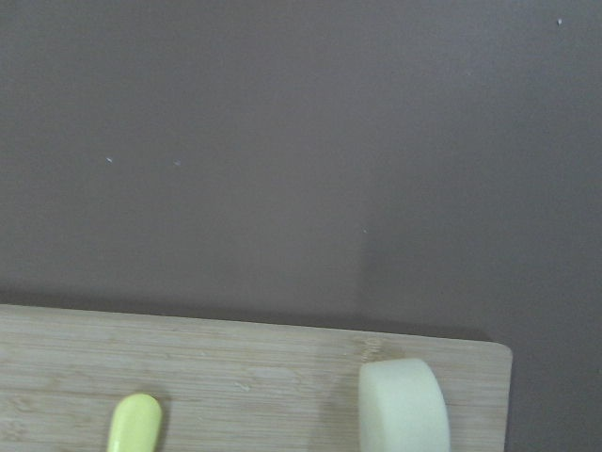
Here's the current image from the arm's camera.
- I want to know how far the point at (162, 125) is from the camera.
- Roughly 248mm.
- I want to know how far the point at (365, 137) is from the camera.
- Roughly 264mm.
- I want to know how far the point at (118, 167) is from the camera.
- Roughly 244mm.
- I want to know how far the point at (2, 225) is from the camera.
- Roughly 234mm.
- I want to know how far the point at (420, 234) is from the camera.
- Roughly 266mm.
